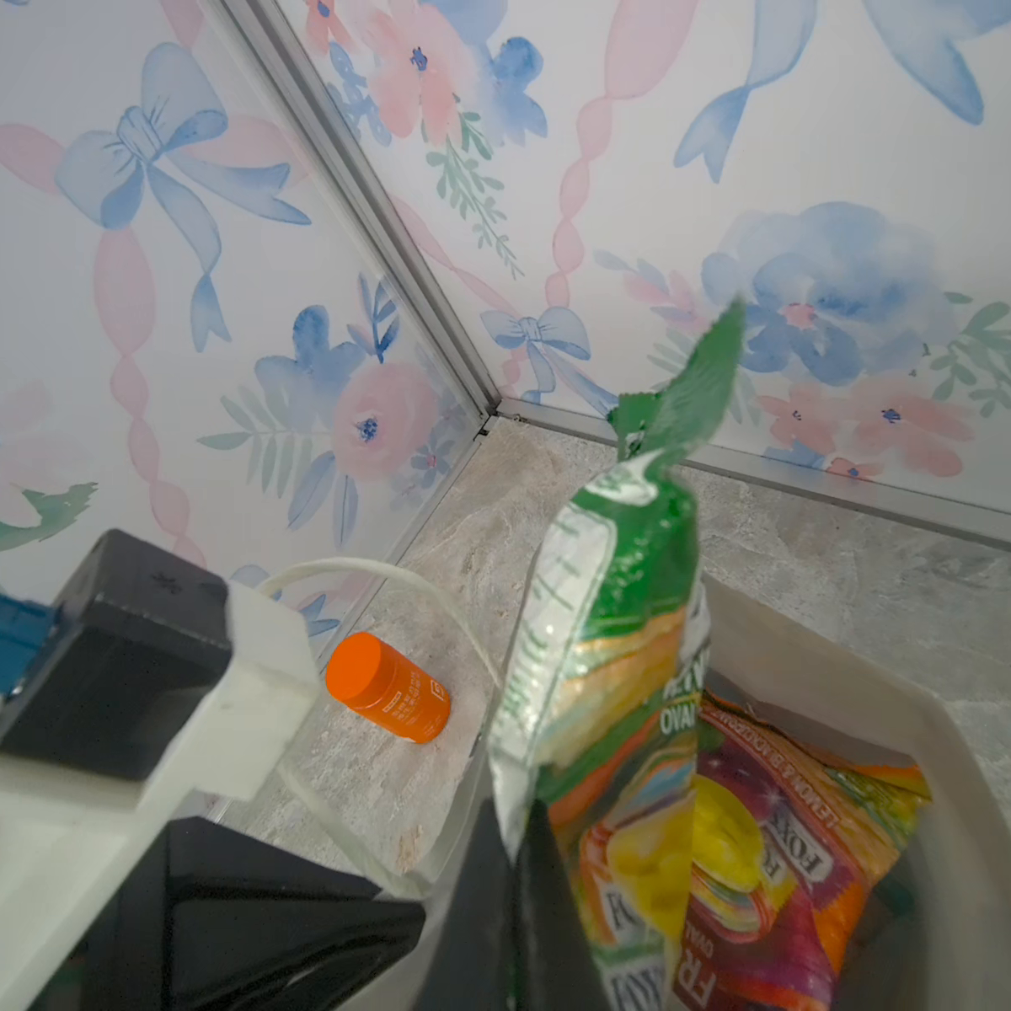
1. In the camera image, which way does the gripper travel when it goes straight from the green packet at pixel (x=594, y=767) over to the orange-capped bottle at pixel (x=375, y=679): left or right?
Left
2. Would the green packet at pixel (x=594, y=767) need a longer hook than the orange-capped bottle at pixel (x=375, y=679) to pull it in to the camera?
No
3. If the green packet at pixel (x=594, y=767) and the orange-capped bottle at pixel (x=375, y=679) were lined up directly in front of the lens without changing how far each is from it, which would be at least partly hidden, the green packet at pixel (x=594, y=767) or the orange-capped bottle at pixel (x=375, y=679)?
The orange-capped bottle
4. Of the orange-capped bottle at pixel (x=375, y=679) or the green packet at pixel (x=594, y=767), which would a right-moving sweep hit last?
The green packet
